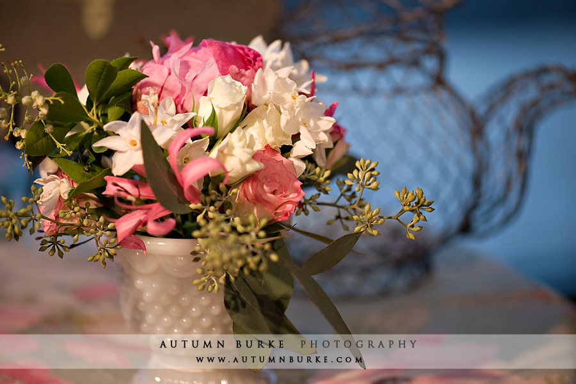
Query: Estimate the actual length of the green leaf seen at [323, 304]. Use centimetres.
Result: 8.1
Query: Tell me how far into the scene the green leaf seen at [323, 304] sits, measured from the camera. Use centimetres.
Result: 37.1
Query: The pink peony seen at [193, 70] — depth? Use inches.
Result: 16.3
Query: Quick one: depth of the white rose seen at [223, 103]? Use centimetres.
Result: 38.6
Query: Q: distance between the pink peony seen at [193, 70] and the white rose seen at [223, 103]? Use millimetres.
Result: 45
